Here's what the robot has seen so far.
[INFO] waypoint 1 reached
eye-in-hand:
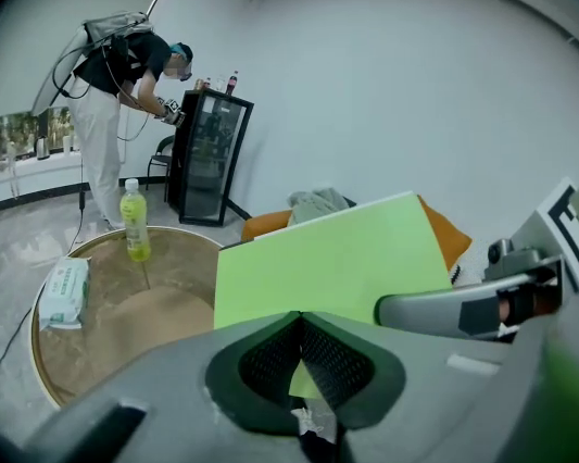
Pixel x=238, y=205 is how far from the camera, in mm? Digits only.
1682

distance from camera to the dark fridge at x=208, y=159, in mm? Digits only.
1136

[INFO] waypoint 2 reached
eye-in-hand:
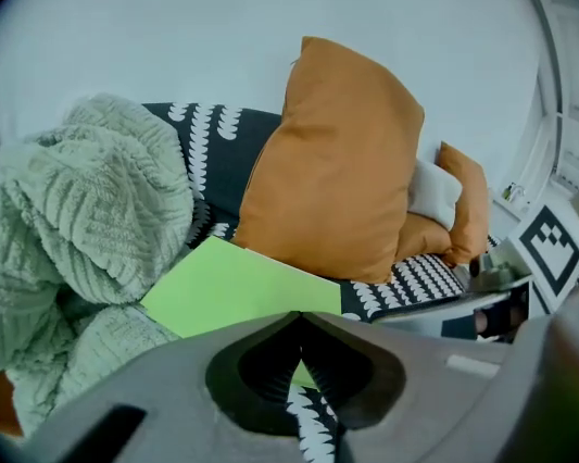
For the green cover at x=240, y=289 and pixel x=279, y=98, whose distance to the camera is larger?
pixel x=279, y=98

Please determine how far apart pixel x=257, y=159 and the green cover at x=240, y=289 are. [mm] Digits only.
289

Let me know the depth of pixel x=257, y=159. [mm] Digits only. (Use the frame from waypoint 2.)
361

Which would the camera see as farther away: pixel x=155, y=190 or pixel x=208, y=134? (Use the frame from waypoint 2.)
pixel x=208, y=134

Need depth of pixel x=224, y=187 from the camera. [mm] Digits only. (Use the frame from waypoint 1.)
1300

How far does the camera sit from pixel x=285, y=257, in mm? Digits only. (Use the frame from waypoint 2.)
276

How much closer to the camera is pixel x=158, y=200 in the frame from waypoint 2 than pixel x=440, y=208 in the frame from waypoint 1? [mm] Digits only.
452

